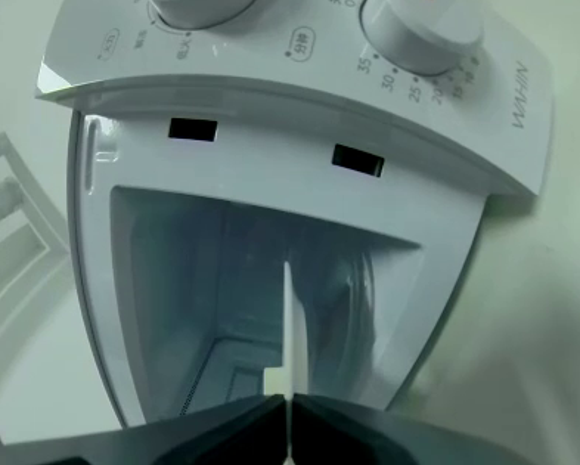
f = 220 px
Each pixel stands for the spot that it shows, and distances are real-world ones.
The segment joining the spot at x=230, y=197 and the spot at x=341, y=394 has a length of 17.7 cm.
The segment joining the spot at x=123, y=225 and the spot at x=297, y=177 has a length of 10.2 cm.
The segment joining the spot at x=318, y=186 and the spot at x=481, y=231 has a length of 10.9 cm.
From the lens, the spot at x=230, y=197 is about 10.4 cm away.
